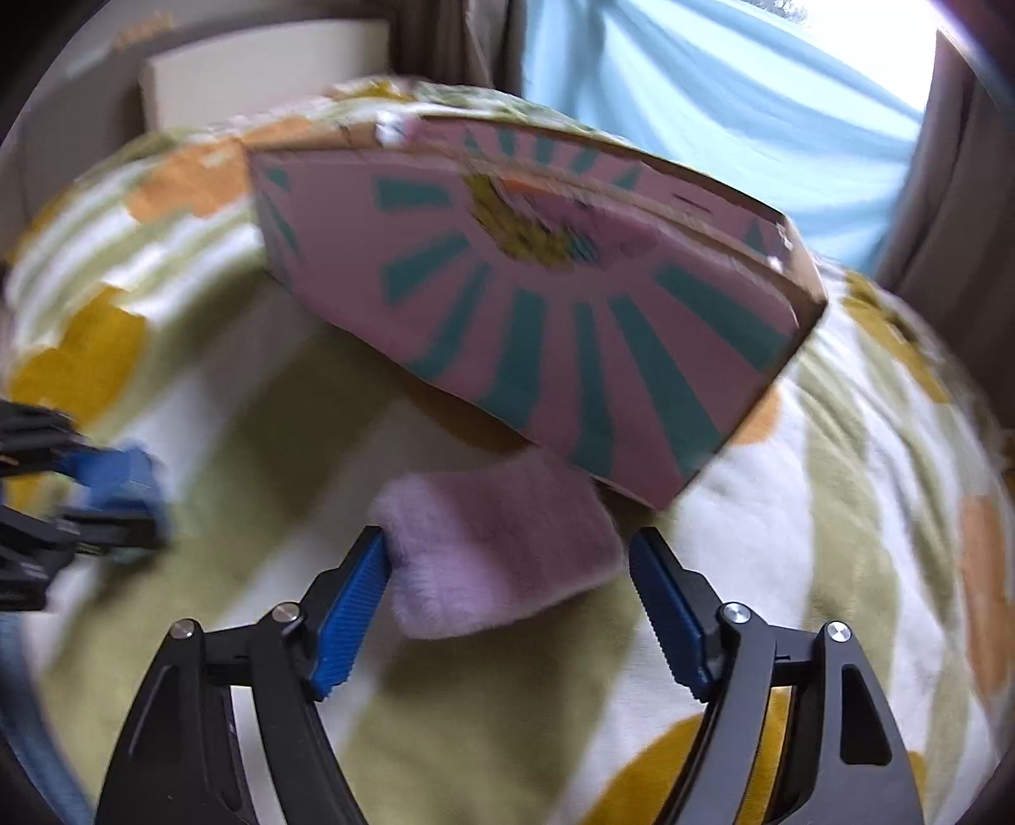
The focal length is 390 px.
Prompt: So how long's the fluffy pink cloth? I need it in cm.
Response: I'd say 7.0 cm.

